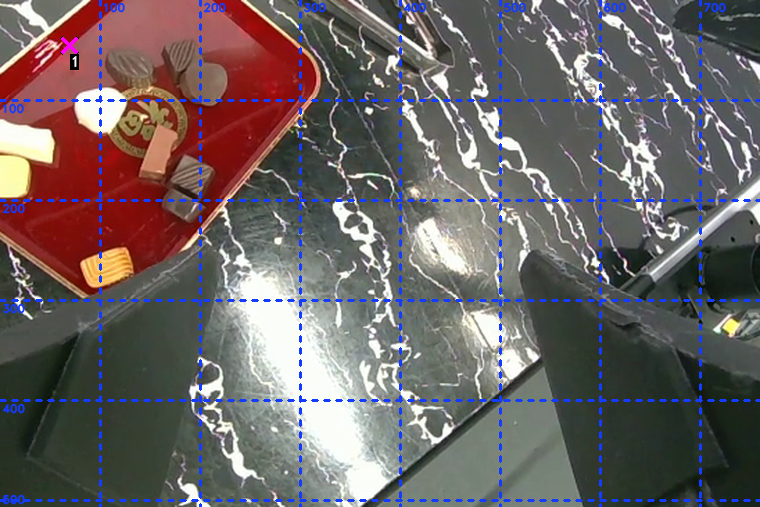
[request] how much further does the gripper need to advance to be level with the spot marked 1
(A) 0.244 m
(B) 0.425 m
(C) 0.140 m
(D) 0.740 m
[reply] (A) 0.244 m
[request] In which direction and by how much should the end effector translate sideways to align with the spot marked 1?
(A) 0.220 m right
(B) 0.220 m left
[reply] (B) 0.220 m left
